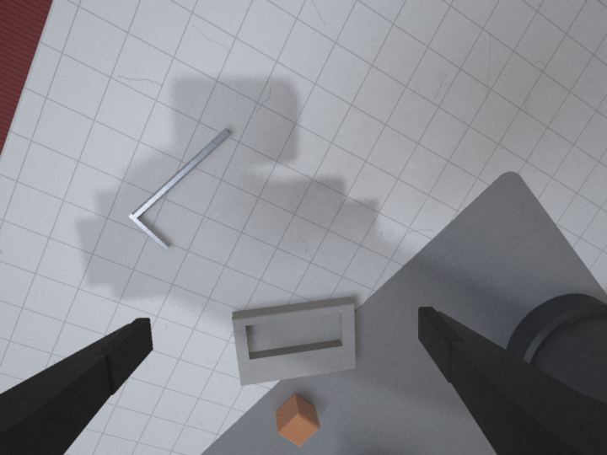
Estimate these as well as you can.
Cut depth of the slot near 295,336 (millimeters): 8
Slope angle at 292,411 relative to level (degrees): 89
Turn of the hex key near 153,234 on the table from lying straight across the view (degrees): 40
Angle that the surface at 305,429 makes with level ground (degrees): 0
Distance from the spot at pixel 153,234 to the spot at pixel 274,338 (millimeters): 100
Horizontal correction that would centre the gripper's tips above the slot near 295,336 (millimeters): 61
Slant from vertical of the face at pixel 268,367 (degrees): 90
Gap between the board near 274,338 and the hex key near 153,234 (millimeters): 57
